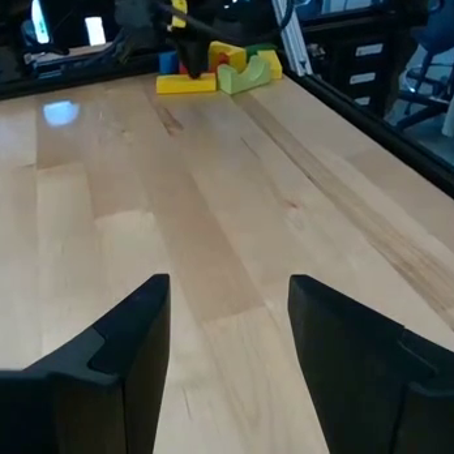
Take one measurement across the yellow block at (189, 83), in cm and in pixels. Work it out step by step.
Physical span ≈ 7.4 cm
Endpoints: (156, 85), (215, 82)
Apparent span = sqrt((215 - 156)^2 + (85 - 82)^2) = 59 px
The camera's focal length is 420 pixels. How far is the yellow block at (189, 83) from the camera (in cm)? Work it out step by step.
Distance = focal length * physical span / apparent span = 420 * 7.4 / 59 = 52.7 cm
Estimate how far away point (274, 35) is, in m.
0.585
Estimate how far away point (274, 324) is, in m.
0.260
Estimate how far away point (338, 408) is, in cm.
7.8
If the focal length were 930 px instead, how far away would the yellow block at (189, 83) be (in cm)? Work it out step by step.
Distance = focal length * physical span / apparent span = 930 * 7.4 / 59 = 116.6 cm
